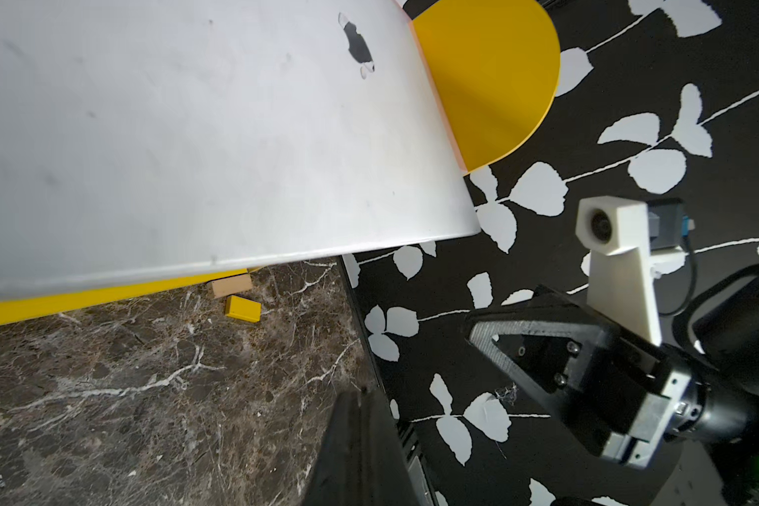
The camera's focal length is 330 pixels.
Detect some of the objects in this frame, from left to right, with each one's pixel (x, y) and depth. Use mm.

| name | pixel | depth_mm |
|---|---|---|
| wooden block | [228, 286] | 540 |
| wooden block | [237, 307] | 541 |

